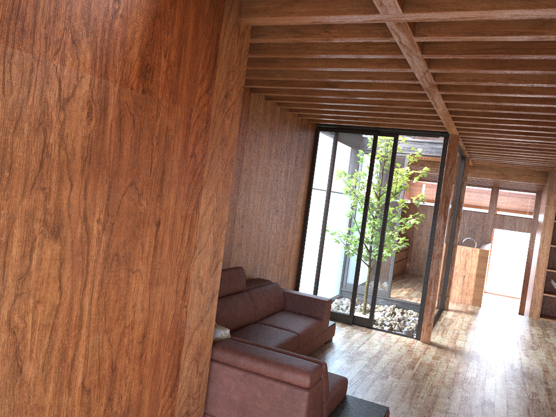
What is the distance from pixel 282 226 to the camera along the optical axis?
533cm

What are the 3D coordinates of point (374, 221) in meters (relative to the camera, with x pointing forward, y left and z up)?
(5.61, -1.04, -0.12)

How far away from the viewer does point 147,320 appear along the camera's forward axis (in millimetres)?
2076

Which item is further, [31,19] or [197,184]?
[197,184]

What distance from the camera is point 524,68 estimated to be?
269 cm

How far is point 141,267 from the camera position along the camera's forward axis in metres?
2.00

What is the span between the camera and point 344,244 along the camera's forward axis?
571 cm

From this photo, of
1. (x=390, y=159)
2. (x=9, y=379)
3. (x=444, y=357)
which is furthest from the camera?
(x=390, y=159)

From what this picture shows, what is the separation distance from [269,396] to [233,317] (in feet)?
4.36

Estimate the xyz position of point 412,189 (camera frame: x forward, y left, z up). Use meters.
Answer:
(10.74, -2.83, 0.48)

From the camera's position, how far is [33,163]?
1.48 meters

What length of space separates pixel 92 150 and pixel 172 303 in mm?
853

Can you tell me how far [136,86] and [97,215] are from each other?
510 millimetres

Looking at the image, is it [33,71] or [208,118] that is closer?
[33,71]

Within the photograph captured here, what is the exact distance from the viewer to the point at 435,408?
3.58m

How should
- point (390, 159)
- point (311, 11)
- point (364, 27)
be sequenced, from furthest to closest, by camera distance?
point (390, 159), point (364, 27), point (311, 11)

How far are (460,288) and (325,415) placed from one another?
5790 mm

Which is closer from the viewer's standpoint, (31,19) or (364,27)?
(31,19)

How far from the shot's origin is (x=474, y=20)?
2.27 metres

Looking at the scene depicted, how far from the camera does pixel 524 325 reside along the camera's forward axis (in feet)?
22.4

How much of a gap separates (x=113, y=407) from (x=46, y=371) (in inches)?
16.9

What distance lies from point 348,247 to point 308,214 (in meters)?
0.63

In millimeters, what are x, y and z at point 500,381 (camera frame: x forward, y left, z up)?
(4359, -1947, -1541)
